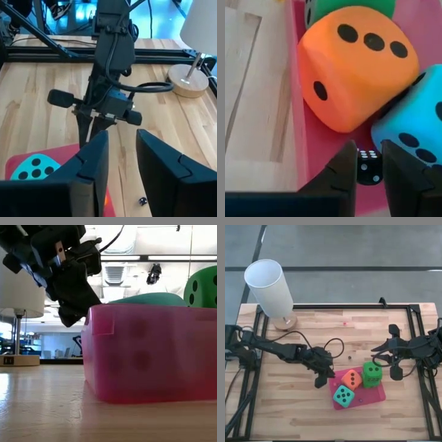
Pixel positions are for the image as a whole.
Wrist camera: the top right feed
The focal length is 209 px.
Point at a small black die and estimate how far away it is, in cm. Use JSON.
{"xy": [368, 169], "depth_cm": 10.1}
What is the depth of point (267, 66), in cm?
20.6
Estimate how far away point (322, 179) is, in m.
0.064
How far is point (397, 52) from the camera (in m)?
0.164
